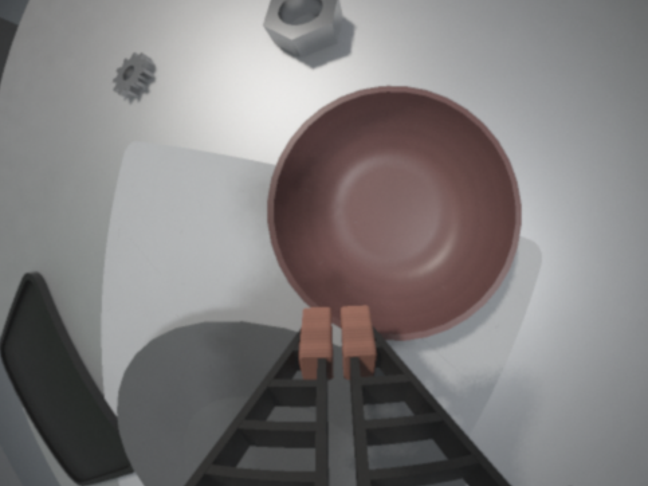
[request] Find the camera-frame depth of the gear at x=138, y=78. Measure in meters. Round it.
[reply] 0.17 meters
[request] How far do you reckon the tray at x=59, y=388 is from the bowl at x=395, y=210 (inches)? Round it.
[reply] 14 inches
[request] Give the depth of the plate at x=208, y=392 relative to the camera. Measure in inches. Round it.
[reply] 7 inches
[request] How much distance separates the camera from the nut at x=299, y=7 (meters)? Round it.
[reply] 0.15 meters
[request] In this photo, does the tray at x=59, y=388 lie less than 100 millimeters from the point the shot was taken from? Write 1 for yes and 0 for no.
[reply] 0
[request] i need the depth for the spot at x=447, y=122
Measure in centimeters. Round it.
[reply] 12 centimeters
